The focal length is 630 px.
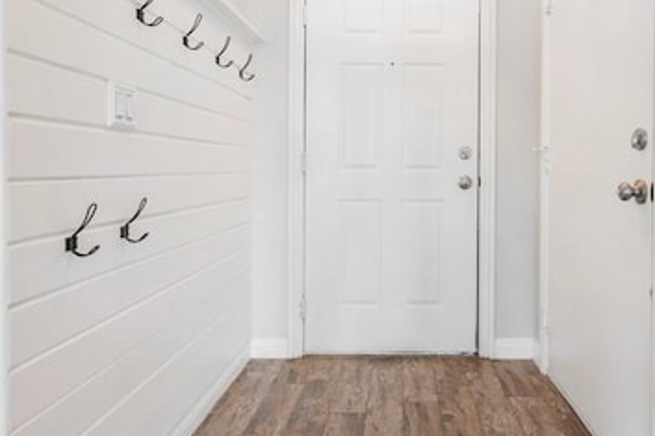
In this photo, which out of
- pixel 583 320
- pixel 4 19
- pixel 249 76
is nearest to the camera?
pixel 4 19

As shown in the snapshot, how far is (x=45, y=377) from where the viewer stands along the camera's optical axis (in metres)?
1.35

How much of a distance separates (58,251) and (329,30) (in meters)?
1.96

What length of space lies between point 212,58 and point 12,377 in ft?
4.78

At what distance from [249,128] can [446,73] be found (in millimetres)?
963

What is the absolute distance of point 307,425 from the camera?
2282mm

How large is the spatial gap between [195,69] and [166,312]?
82 centimetres

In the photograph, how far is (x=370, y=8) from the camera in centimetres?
295

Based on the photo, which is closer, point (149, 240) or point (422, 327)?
point (149, 240)

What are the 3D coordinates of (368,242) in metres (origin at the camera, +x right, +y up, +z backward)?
(0.20, -0.11, -3.05)

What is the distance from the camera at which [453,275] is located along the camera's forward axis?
9.90 ft

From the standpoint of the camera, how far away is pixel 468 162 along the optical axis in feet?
9.73

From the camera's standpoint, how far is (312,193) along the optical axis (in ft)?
10.00

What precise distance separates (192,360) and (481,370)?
1284mm

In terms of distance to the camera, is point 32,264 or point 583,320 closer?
point 32,264

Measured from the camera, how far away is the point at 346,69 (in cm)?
299

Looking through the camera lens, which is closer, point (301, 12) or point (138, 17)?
point (138, 17)

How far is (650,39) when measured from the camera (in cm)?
154

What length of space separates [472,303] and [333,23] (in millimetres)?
1498

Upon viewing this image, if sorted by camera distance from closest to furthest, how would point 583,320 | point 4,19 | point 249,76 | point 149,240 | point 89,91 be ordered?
point 4,19, point 89,91, point 149,240, point 583,320, point 249,76

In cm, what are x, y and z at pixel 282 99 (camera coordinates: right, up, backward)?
(-20, 57, -303)

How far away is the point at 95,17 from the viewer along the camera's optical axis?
1.49m

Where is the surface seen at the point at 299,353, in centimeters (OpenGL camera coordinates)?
(-12, -63, -308)
